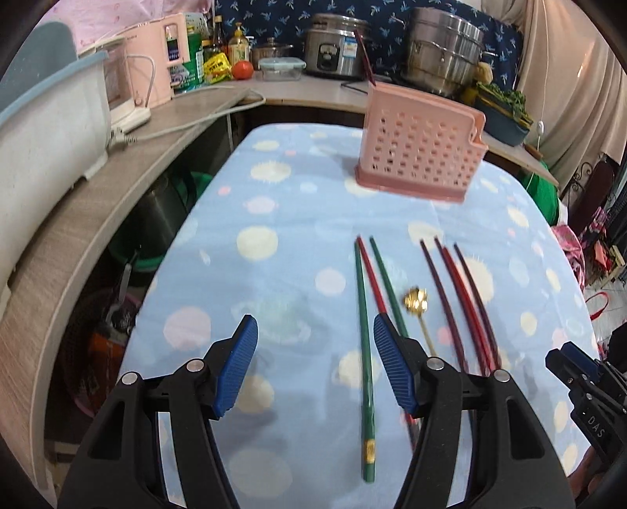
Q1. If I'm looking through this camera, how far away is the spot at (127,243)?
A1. 16.3 in

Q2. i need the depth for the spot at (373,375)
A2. 7.0 in

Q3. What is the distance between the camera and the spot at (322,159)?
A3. 14.8 in

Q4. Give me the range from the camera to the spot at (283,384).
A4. 6.7 in

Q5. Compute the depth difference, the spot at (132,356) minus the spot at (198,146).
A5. -15.2 in

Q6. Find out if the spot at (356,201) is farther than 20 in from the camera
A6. Nope

